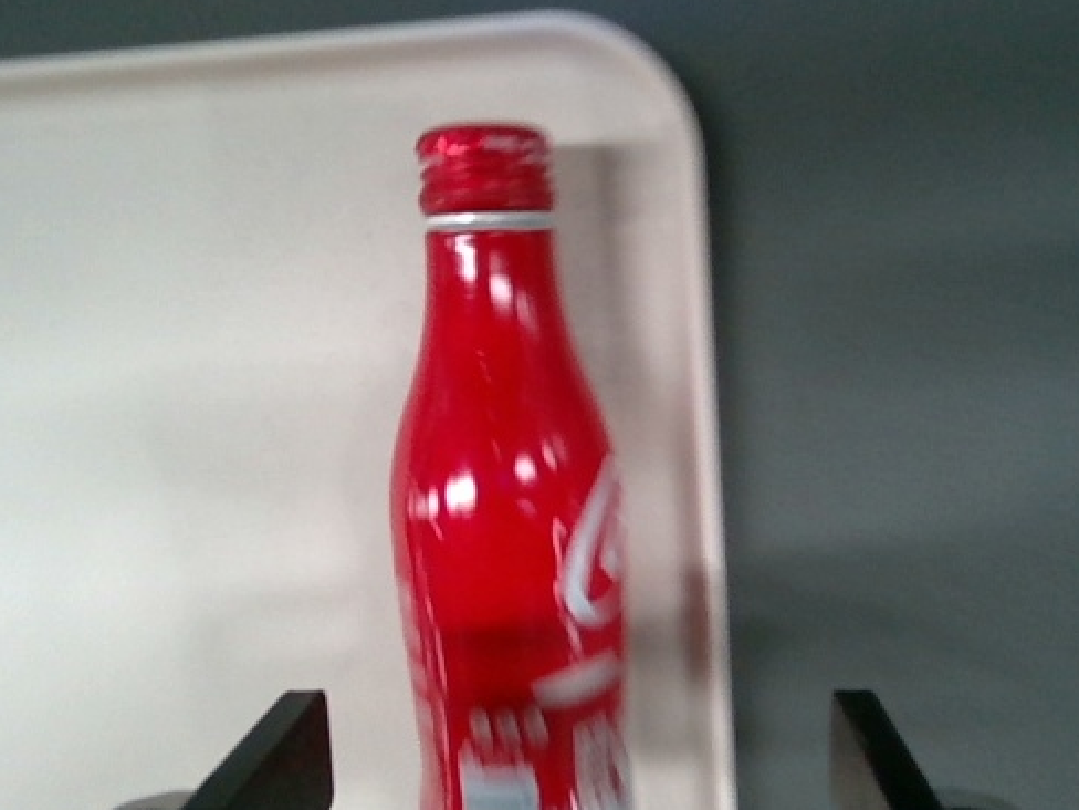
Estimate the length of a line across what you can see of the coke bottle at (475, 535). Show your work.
Actual span ~ 4.9 cm
Opposite edges: (394, 539), (620, 530)
Apparent span = sqrt((620 - 394)**2 + (539 - 530)**2) = 226 px
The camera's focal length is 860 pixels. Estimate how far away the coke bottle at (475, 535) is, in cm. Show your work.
Depth = focal length * actual span / apparent span = 860 * 4.9 / 226 = 18.6 cm
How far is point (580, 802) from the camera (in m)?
0.189
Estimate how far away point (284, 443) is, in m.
0.228
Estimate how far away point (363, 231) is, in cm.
21.7
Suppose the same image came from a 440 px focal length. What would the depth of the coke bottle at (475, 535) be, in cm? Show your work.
Depth = focal length * actual span / apparent span = 440 * 4.9 / 226 = 9.5 cm
